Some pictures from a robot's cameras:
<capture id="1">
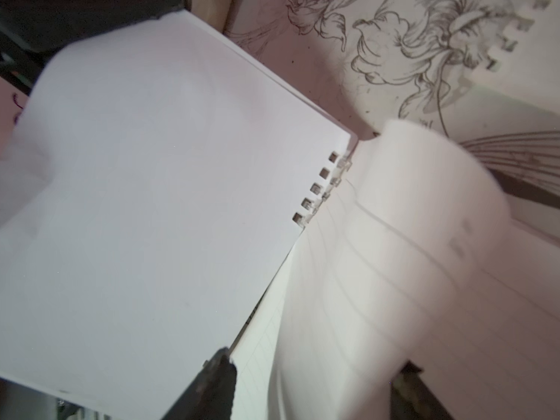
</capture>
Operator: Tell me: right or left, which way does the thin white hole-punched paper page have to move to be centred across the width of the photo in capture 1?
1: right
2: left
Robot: 1: right
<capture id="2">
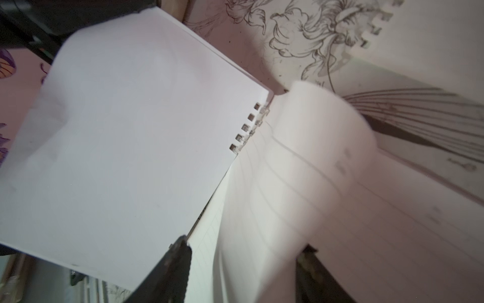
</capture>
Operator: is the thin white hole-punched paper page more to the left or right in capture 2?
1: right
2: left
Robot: 2: left
